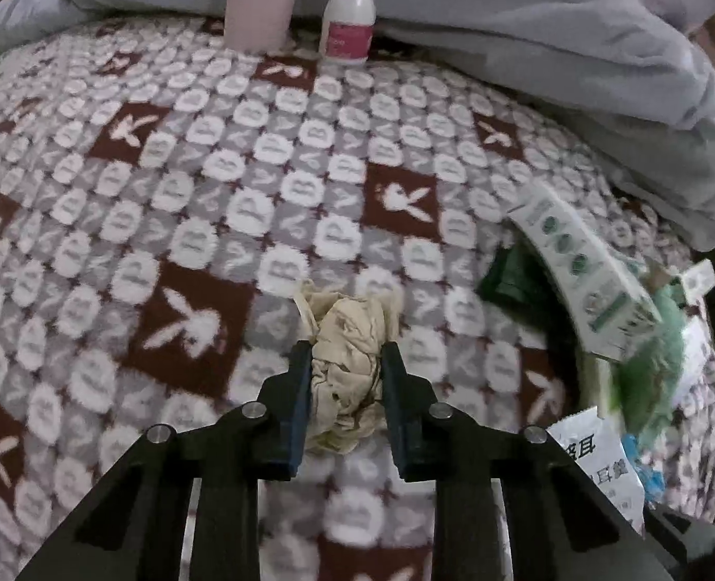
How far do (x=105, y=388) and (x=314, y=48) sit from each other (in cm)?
31.6

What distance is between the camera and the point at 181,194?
0.494ft

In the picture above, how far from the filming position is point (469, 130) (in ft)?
0.778

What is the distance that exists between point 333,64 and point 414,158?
0.125m

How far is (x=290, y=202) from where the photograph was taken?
16.8 centimetres

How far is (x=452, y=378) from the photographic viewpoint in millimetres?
146

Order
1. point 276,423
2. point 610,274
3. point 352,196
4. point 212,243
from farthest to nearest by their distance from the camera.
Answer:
1. point 352,196
2. point 212,243
3. point 610,274
4. point 276,423

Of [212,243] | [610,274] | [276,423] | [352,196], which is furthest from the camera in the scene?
[352,196]

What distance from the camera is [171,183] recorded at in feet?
0.496

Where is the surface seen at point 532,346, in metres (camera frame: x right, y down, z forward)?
(0.102, 0.034, 0.163)

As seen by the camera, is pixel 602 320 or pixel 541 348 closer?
pixel 602 320

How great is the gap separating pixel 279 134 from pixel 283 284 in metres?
0.107

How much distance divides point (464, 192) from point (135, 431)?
23.3 cm

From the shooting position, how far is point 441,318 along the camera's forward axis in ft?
0.522

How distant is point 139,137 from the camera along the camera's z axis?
15.7 centimetres

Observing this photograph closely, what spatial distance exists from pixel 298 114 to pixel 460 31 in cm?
18.5

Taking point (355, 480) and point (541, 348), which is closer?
point (355, 480)

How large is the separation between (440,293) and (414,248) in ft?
0.099

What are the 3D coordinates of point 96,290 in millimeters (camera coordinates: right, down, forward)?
(-128, 2, 117)

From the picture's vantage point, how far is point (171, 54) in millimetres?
205

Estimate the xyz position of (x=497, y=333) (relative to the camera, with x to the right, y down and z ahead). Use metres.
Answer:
(0.077, 0.024, 0.162)

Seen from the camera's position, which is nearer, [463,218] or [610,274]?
[610,274]

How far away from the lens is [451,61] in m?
0.255
